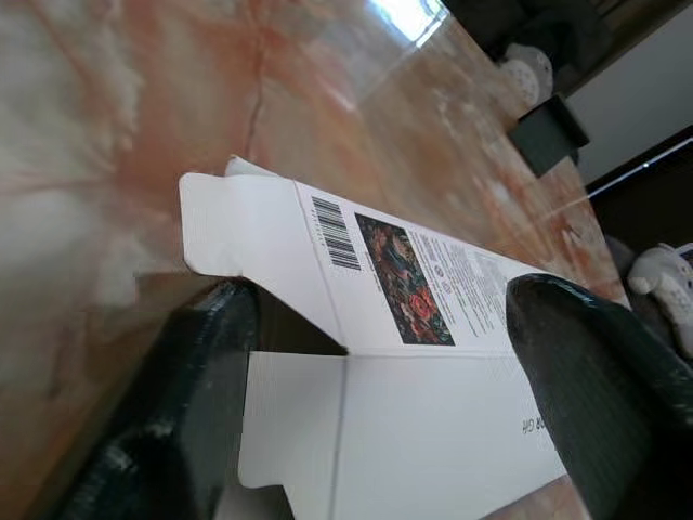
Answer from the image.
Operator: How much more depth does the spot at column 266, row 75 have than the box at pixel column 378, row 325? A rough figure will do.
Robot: Depth difference is 98mm.
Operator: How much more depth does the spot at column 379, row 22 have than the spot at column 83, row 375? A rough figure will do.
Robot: Depth difference is 289mm.
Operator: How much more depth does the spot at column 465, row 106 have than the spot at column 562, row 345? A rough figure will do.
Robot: Depth difference is 365mm.
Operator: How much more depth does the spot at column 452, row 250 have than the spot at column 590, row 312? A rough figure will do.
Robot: Depth difference is 135mm.
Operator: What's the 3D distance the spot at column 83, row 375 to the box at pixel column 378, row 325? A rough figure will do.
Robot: Approximately 71mm.
